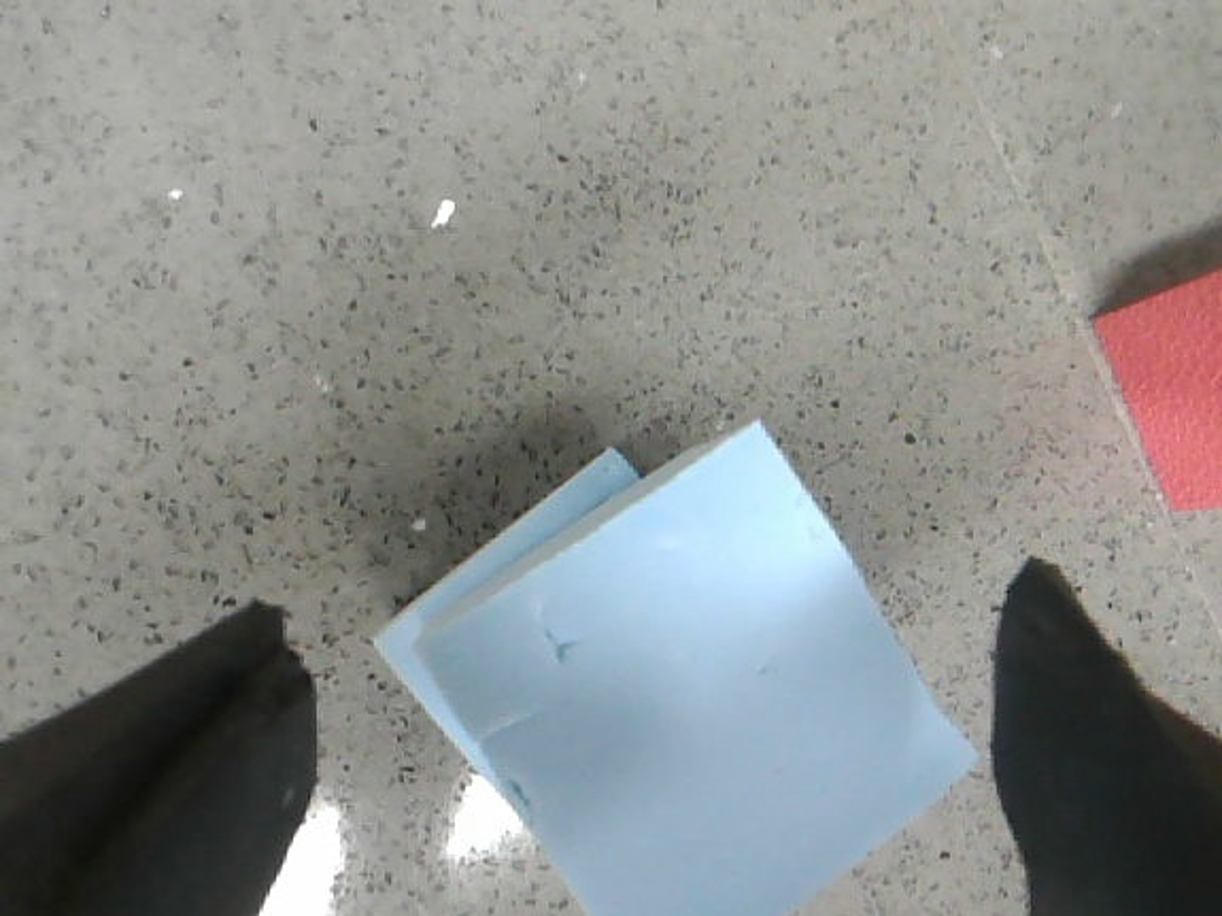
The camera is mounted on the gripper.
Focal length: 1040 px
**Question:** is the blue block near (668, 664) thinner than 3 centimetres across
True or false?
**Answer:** false

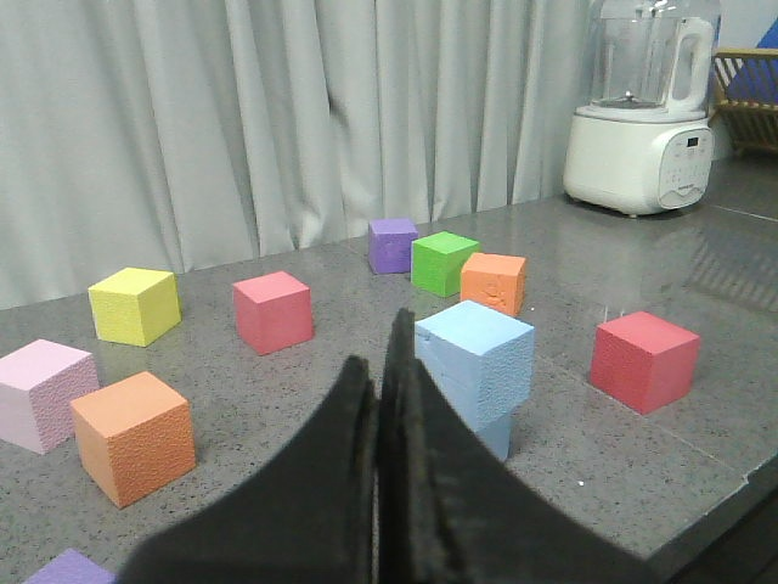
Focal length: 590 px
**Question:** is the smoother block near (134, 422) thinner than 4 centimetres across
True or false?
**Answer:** false

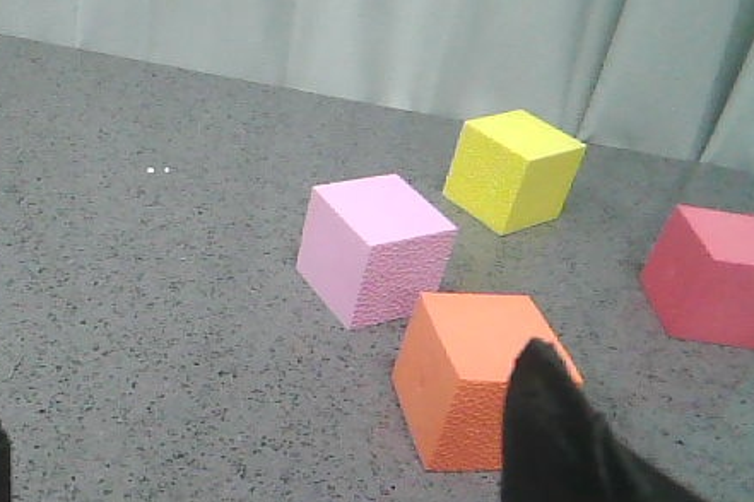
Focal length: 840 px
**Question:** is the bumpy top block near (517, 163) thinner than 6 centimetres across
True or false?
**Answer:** false

